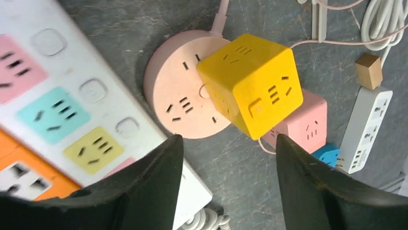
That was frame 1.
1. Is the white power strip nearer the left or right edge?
right
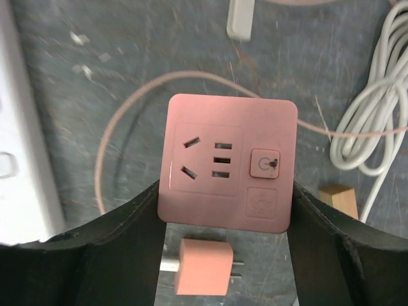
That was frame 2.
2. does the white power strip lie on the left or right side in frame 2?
left
